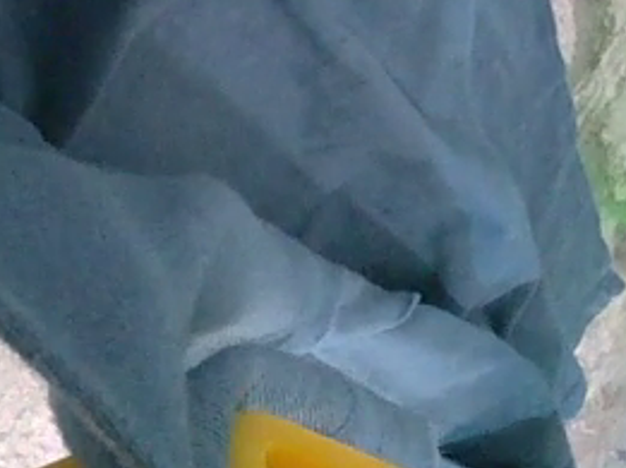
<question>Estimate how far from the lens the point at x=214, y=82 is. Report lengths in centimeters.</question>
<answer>24.8 cm</answer>
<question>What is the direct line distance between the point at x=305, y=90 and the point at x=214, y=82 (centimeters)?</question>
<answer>3.7 cm</answer>
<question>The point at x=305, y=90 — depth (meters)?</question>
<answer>0.277 m</answer>
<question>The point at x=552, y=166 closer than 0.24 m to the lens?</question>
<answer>No</answer>
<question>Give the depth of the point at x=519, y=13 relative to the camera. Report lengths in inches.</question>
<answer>15.1 in</answer>
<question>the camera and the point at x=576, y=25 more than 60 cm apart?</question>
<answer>No</answer>
